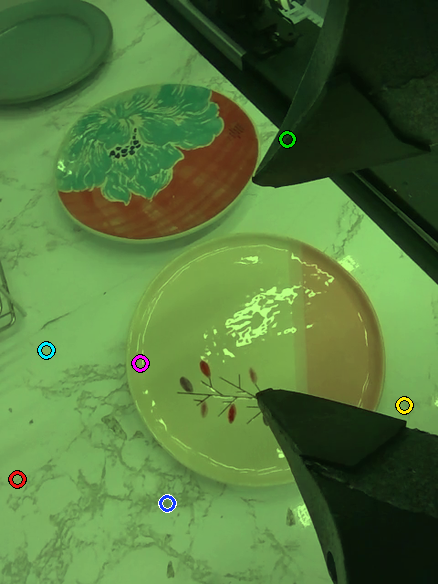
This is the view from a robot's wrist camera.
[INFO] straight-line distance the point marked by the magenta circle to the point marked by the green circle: 0.246 metres.
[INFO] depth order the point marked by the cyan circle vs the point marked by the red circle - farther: The point marked by the cyan circle.
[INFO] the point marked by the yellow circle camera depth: 0.276 metres.
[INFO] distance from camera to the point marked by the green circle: 0.102 metres.
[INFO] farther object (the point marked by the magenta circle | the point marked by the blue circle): The point marked by the magenta circle.
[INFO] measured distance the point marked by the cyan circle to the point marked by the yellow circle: 0.303 metres.
